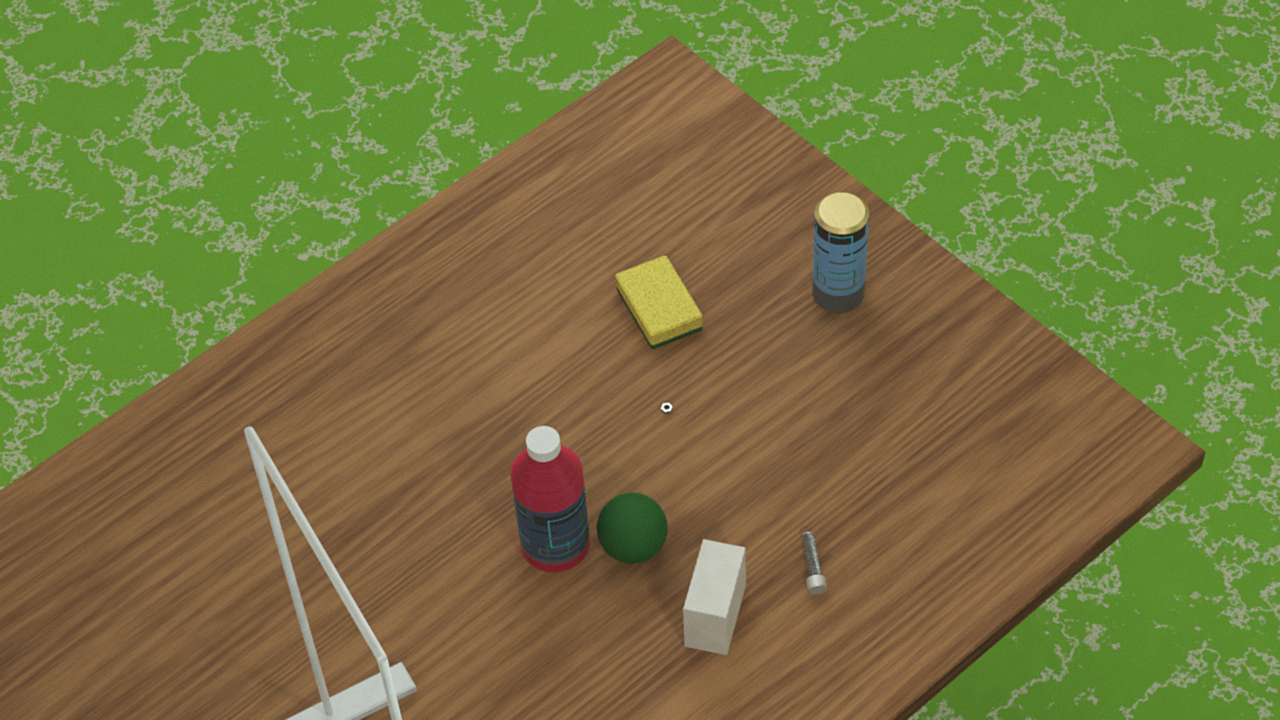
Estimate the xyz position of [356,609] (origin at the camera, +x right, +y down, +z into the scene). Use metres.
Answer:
(-0.204, 0.180, 1.785)

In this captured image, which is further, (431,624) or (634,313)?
(634,313)

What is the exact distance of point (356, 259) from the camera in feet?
8.446

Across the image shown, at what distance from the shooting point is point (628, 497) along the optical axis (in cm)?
231.0

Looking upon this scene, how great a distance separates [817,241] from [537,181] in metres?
0.350

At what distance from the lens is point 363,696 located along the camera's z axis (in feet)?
7.394

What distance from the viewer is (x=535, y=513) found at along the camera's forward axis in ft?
7.414

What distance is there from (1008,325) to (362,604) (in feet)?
2.308

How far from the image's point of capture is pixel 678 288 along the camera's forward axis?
2.504 meters

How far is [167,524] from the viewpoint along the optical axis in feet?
7.832

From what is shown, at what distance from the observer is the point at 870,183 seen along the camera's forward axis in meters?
3.560

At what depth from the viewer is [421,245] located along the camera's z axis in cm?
258.2

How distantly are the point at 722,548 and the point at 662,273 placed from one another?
36.4 cm

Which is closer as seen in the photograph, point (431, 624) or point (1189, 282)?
point (431, 624)

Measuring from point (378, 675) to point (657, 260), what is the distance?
0.535 m

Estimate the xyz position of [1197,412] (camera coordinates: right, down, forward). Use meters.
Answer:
(0.742, 0.070, 3.302)

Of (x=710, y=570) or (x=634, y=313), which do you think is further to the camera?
(x=634, y=313)
